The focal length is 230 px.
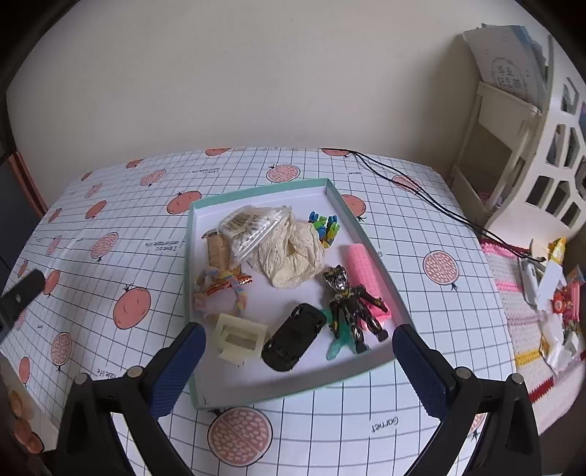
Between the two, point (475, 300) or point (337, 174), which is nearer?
point (475, 300)

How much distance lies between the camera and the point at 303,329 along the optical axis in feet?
0.68

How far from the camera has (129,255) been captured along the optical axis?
0.966ft

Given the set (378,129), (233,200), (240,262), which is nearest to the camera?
(240,262)

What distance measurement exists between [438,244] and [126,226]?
56.2 centimetres

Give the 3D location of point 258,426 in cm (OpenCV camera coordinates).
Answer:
(-3.7, 16.2, 17.1)

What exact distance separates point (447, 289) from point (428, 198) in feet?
0.70

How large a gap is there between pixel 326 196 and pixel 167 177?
361 millimetres

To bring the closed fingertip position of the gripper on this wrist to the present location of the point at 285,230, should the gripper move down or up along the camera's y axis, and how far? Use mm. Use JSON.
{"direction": "up", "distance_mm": 69}

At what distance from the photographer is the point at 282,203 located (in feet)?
1.17

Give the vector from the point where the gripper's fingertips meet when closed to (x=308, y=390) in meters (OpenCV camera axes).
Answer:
(0.009, 0.089, 0.058)

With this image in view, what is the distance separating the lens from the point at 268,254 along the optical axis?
0.25 m

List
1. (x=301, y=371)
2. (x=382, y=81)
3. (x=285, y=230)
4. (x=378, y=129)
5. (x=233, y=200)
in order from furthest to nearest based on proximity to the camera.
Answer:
(x=378, y=129), (x=382, y=81), (x=233, y=200), (x=285, y=230), (x=301, y=371)

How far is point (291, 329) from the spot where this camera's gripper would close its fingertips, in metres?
0.09

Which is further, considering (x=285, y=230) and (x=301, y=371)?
(x=285, y=230)

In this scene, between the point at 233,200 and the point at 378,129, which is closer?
the point at 233,200

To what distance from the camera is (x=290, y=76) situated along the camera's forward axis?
384 mm

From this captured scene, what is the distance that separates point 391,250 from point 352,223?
0.07 metres

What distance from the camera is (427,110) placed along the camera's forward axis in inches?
15.58

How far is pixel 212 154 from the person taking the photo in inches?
18.98

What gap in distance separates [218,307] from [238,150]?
404 mm

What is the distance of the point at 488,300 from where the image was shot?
24.9 centimetres

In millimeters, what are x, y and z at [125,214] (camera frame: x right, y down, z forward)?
(-356, -90, 359)

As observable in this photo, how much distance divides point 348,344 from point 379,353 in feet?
0.12

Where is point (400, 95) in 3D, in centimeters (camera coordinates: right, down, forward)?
(24.3, -38.3, 38.4)

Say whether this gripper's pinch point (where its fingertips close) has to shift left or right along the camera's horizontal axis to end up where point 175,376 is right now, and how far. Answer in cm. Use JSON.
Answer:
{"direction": "left", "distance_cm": 4.9}

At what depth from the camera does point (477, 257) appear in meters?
0.30
